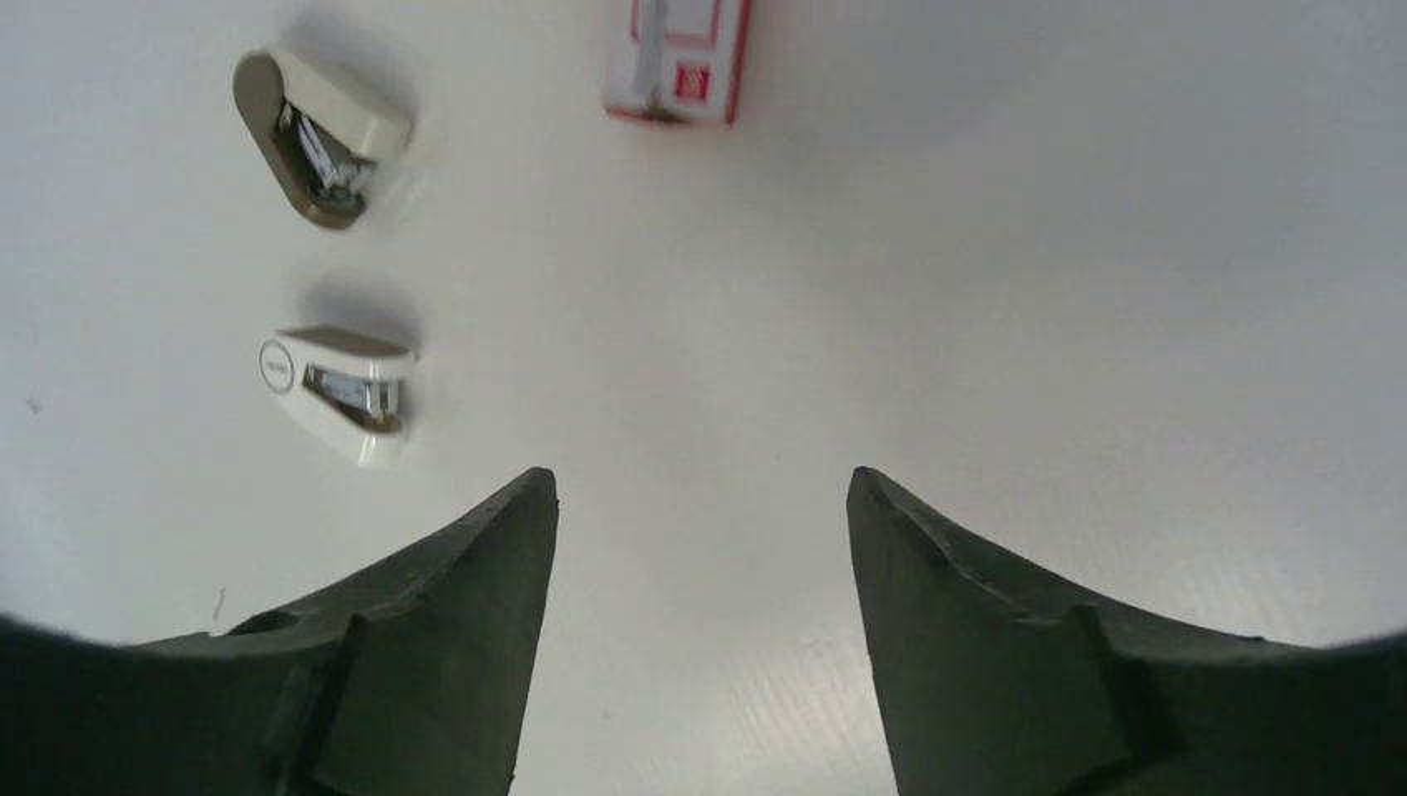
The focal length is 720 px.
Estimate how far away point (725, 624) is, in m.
0.239
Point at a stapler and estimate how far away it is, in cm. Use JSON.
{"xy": [334, 372], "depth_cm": 26.8}
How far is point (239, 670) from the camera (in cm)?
4.8
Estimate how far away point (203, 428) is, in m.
0.353
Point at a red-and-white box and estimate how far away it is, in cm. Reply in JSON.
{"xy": [681, 40], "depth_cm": 19.8}
